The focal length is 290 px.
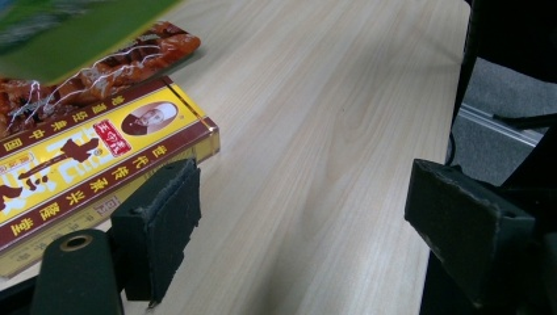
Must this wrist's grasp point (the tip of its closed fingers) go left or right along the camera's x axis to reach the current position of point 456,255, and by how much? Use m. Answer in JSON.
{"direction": "right", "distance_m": 0.036}

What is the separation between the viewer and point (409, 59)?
274 mm

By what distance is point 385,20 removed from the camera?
31.2cm

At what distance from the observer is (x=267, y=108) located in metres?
0.214

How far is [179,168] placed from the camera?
0.088 m

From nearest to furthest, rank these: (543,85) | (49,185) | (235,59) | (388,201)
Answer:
1. (49,185)
2. (388,201)
3. (235,59)
4. (543,85)

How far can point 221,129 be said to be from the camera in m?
0.197

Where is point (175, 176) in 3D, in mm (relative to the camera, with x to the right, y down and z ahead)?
(-30, 5, 82)

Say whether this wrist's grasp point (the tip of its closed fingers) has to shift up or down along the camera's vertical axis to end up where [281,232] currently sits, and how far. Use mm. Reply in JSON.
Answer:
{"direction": "down", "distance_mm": 35}

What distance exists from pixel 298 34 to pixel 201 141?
16.7 cm

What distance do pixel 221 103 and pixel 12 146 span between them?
0.120 m

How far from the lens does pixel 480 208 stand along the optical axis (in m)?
0.065

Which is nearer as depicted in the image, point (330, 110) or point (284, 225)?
point (284, 225)

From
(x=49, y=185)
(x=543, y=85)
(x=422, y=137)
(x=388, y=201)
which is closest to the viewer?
(x=49, y=185)

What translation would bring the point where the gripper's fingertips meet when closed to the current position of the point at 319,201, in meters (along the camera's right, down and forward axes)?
(0.016, 0.019, 0.062)

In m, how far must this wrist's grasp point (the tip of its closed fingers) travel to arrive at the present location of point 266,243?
0.061

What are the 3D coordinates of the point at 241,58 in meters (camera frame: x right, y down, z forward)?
(-0.032, -0.085, 0.243)

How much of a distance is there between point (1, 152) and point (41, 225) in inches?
1.93

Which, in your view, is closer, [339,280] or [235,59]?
[339,280]

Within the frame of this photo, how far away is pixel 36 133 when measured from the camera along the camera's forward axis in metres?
0.150

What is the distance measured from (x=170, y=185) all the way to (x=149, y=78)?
16.4 cm

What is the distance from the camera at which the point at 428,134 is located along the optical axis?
0.721 feet

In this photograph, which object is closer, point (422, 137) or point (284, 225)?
point (284, 225)

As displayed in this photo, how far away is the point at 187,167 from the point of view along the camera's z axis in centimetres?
8.9

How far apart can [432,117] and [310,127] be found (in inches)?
4.17

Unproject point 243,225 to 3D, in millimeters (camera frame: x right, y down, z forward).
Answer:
(-20, 38, 160)

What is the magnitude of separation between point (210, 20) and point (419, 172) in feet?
0.823
